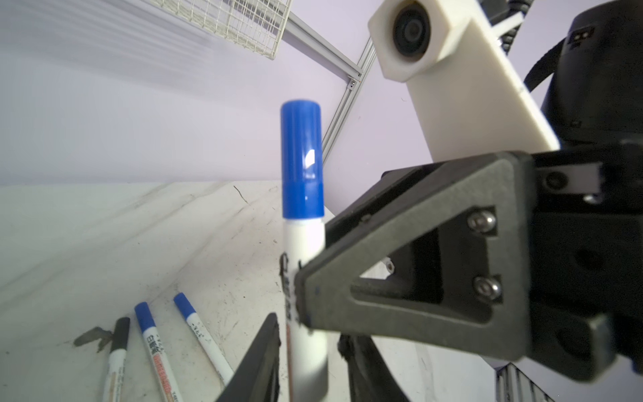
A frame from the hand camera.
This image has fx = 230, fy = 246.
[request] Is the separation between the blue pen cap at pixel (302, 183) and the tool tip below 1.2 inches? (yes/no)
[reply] no
